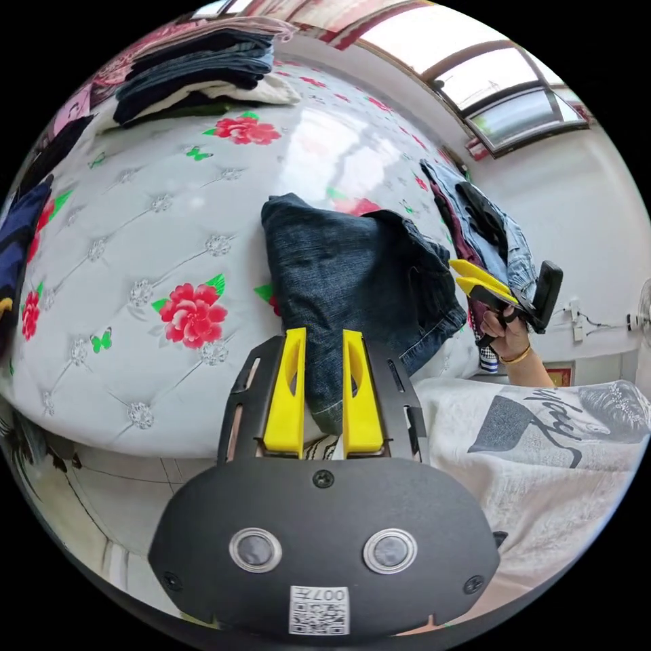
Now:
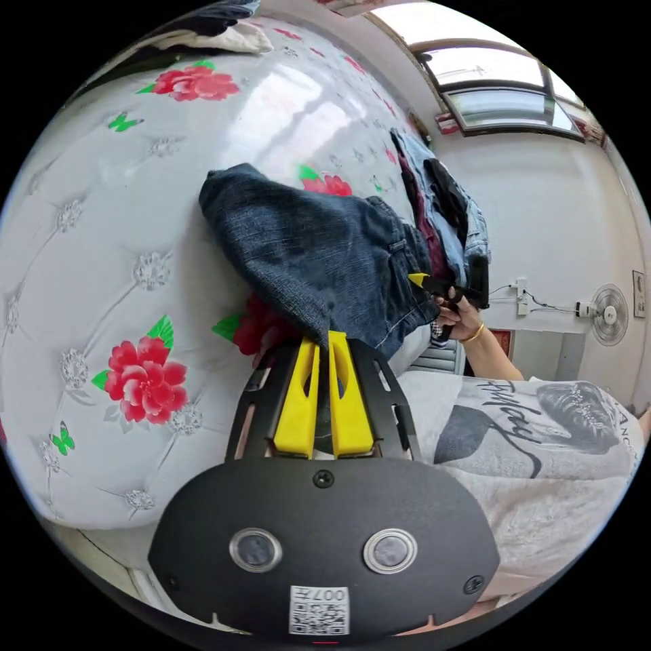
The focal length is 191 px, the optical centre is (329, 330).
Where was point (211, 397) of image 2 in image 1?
[240, 340]
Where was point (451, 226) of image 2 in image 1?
[491, 245]
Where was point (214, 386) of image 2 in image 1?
[245, 332]
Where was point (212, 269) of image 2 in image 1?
[261, 251]
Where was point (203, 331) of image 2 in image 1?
[247, 289]
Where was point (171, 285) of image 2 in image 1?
[230, 256]
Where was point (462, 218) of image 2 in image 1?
[501, 235]
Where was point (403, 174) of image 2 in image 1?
[436, 199]
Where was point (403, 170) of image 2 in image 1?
[435, 196]
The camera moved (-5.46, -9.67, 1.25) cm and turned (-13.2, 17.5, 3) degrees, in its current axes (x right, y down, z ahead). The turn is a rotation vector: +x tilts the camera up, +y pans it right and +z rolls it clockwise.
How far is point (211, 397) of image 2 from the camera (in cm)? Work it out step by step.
Match in image 1: (240, 340)
Lens distortion: too large to triangulate
Estimated depth ≈ 16.9 cm
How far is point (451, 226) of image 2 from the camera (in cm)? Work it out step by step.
Match in image 1: (491, 245)
Lens distortion: too large to triangulate
Estimated depth ≈ 68.8 cm
